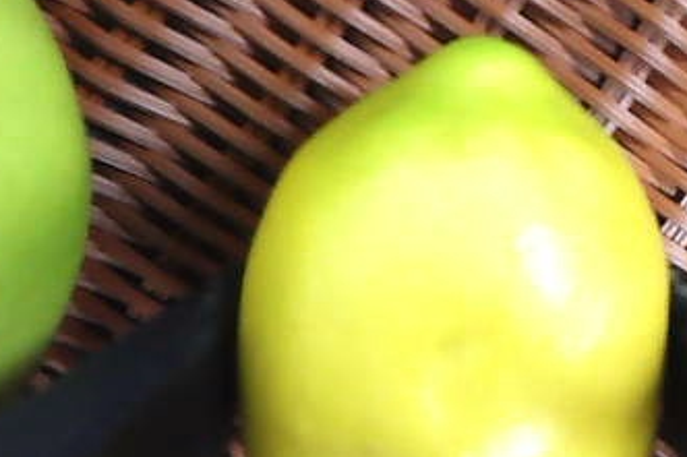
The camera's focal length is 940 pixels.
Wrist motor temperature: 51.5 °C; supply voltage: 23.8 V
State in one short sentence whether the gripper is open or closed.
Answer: The photo doesn't show clearly whether the gripper is open or closed.
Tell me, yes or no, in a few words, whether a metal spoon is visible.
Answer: No, no spoon is visible.
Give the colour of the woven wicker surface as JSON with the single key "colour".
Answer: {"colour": "brown"}
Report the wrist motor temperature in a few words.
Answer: 51.5 °C
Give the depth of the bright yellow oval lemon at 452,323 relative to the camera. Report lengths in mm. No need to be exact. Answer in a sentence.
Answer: The bright yellow oval lemon at 452,323 appears at a camera distance of 100 mm.
